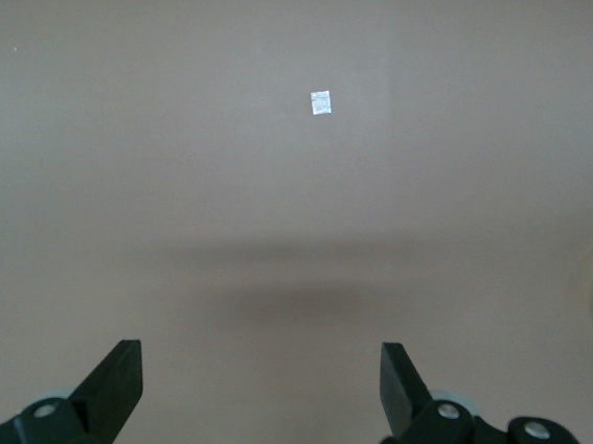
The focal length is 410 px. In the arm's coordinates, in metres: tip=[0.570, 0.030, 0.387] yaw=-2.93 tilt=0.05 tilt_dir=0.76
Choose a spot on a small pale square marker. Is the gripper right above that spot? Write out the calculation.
Small pale square marker: pixel (320, 98)
Spot straight below the gripper: (293, 209)
Offset right in the image ≈ 0.038 m
Offset up in the image ≈ 0.148 m
Image right, in the arm's axes = (cos(yaw), sin(yaw)) = (cos(-2.93), sin(-2.93)) = (-0.978, -0.210)
Image up, in the arm's axes = (-sin(yaw), cos(yaw)) = (0.210, -0.978)
Move = offset right × image right + offset up × image up = 0.038 × (-0.978, -0.210) + 0.148 × (0.210, -0.978) = (-0.006, -0.153) m
New position = tip + move = (0.570, 0.030) + (-0.006, -0.153) = (0.564, -0.123) m
Distance to move = √((-0.006)² + (-0.153)²) = 0.153 m
Lined up (within 0.02 m)? 0.153 ≥ 0.02, so no
